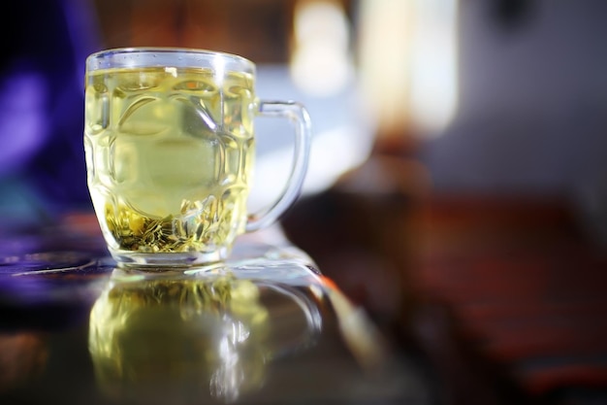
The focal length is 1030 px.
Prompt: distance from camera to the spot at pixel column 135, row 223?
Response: 500 millimeters

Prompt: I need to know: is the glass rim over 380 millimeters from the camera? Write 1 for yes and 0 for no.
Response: 1

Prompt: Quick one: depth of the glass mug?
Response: 494 millimeters

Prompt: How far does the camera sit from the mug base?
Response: 491 millimeters

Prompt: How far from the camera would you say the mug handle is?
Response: 546 millimeters

